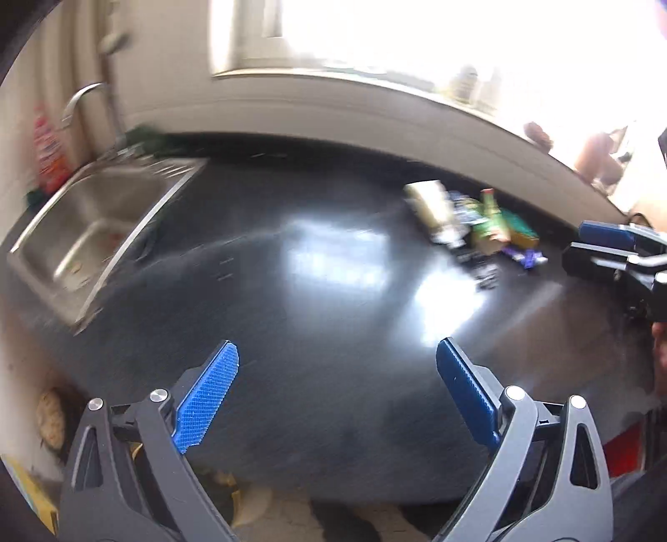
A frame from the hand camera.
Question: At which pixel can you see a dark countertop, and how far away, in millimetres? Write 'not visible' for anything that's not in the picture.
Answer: (316, 267), 309mm

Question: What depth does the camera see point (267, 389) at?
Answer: 212mm

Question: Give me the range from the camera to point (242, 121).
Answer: 436mm

